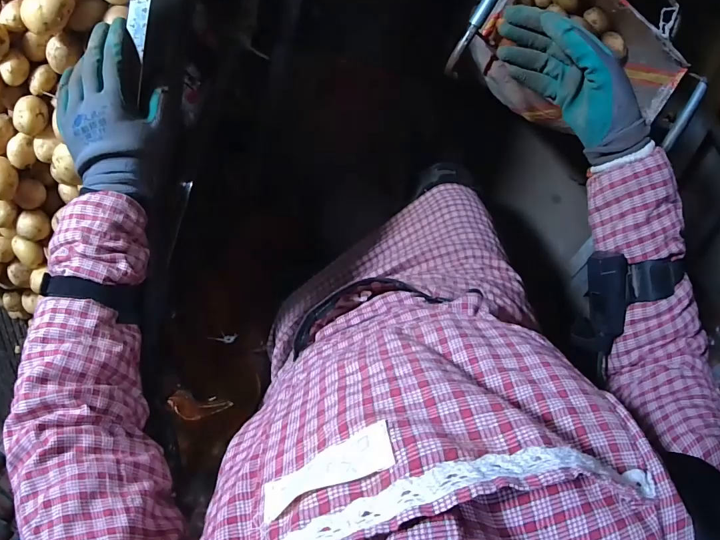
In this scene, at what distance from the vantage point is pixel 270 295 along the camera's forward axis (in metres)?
1.089

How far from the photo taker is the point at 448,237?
2.004 feet

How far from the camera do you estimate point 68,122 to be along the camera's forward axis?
0.295 m

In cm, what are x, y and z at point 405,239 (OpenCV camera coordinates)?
(7.4, -4.9, 65.9)

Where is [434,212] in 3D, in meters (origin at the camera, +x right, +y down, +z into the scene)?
(0.124, -0.093, 0.662)

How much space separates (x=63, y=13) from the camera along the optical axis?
0.256 meters

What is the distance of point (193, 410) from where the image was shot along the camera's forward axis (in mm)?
979

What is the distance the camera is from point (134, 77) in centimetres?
30.9

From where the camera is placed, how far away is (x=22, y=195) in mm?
375

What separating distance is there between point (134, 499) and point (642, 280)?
416 mm

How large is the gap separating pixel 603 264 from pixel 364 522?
0.930 ft

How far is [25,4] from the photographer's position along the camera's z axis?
236 mm

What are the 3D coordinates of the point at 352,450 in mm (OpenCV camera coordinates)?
(-1, 76, 163)

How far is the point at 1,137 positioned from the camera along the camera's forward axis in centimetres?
32.6

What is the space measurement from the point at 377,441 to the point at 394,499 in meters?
0.032

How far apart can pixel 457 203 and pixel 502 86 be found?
20.5 cm
